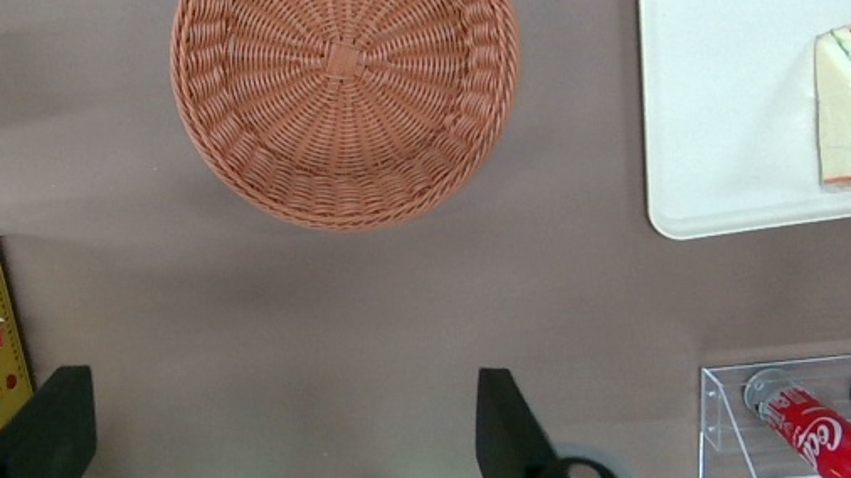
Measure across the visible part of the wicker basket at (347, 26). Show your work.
Real span ≈ 28.7 cm
Opposite edges: (174, 54), (517, 54)
Apparent span = 517 - 174 = 343 px
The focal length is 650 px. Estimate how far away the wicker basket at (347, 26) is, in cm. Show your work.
Depth = focal length * real span / apparent span = 650 * 28.7 / 343 = 54.4 cm
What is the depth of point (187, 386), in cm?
68.8
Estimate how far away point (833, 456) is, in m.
0.558
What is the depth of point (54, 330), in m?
0.677
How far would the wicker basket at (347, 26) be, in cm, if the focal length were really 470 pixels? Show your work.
Depth = focal length * real span / apparent span = 470 * 28.7 / 343 = 39.3 cm
